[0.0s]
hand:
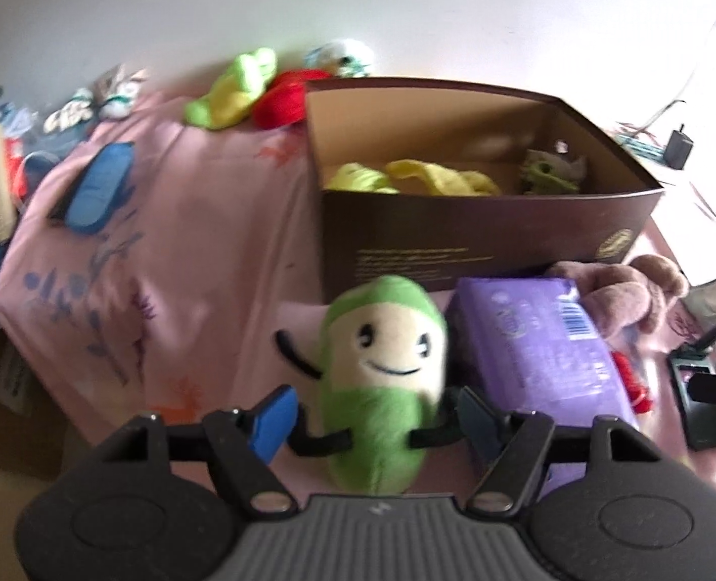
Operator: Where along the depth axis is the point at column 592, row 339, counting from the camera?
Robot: The point at column 592, row 339 sits about 21.5 cm away.
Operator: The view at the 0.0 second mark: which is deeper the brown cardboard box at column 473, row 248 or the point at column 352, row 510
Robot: The brown cardboard box at column 473, row 248 is the farther one.
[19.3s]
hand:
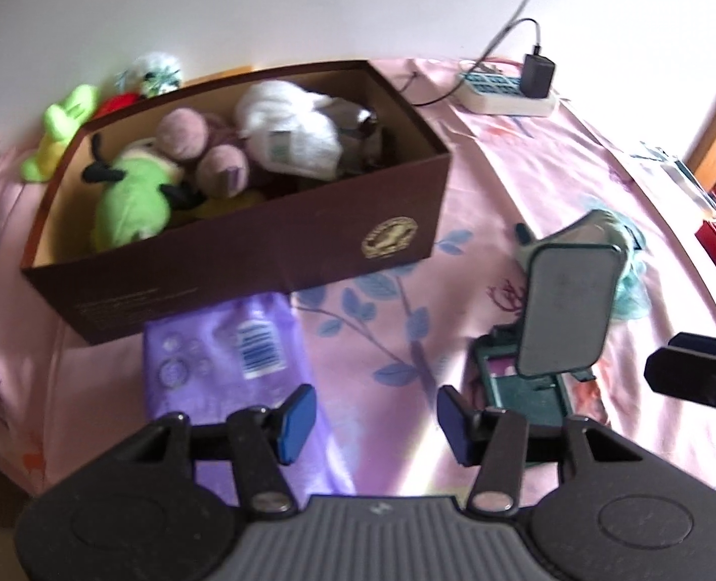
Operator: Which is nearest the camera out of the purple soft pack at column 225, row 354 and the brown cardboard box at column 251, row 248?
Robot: The purple soft pack, it seems.
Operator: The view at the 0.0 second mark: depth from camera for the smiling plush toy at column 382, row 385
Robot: The smiling plush toy at column 382, row 385 sits about 18.3 cm away.
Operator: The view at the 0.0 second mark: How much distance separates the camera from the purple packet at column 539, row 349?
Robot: I'd say 20.2 cm.
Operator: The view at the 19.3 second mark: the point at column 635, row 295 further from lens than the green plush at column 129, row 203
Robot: yes
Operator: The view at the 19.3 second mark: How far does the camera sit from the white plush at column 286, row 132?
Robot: About 26.4 cm.
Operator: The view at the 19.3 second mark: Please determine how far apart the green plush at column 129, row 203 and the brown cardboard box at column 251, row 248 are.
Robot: Straight line: 9.6 cm.
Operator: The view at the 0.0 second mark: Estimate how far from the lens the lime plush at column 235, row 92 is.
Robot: Close to 46.8 cm.
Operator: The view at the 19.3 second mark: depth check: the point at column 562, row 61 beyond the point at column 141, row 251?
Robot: yes
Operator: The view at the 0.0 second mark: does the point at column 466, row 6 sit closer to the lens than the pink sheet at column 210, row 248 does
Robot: no
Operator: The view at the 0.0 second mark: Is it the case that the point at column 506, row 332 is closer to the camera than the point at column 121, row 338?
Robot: yes
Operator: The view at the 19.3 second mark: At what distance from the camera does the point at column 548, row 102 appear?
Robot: It's roughly 48.6 cm from the lens.
